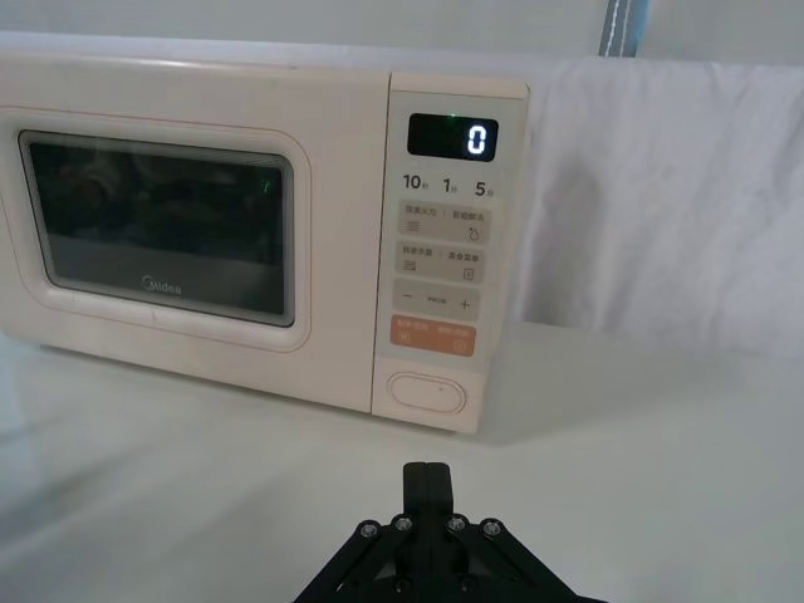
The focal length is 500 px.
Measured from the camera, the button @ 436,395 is 14in away.
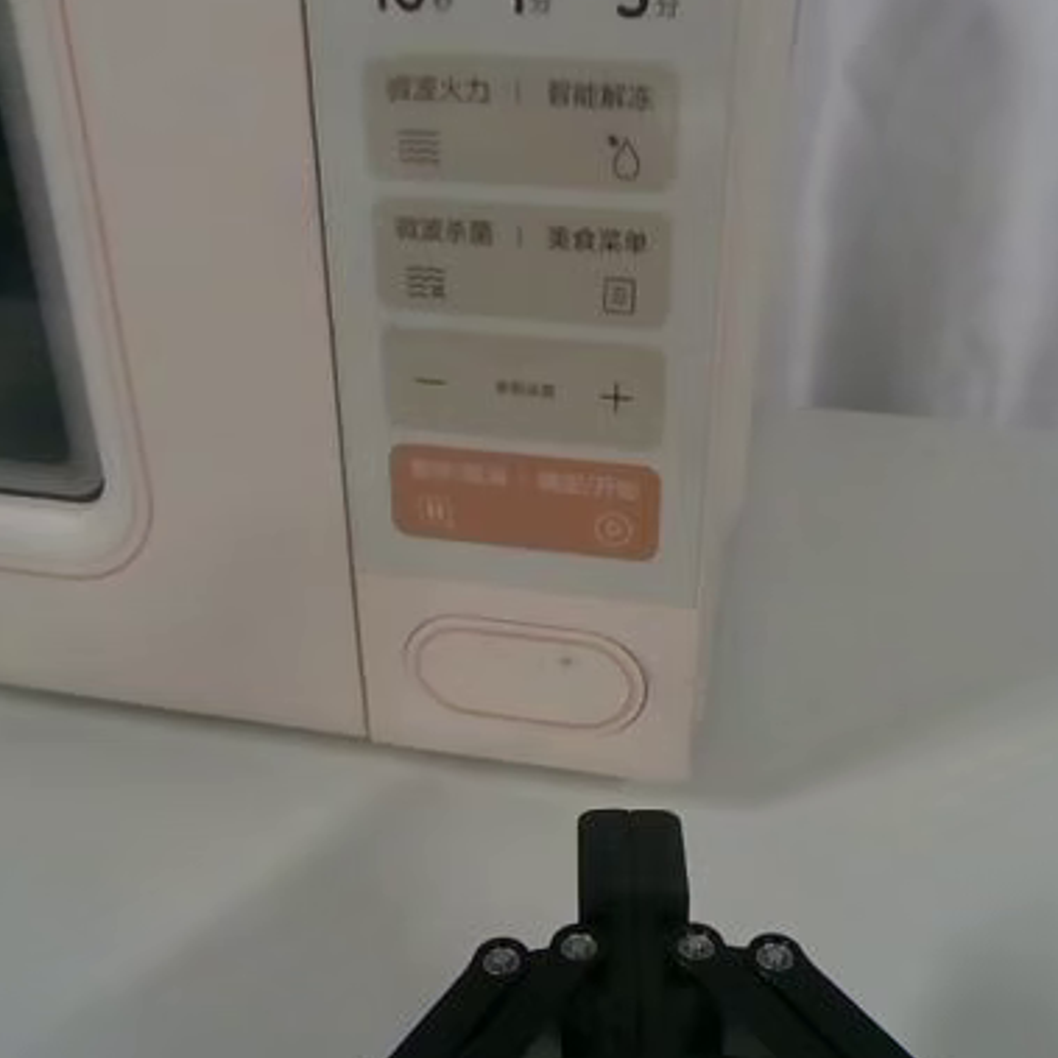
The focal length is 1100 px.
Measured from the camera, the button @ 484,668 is 10in away.
